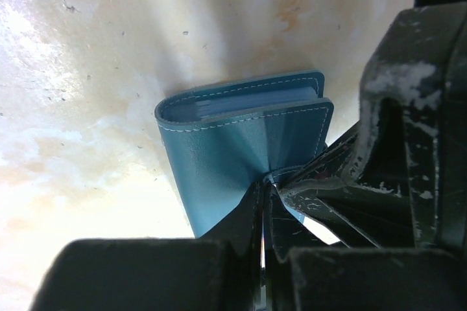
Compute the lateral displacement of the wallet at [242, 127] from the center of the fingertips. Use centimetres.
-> 0.8 cm left
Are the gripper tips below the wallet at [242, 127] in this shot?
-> yes
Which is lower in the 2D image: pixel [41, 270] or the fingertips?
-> pixel [41, 270]
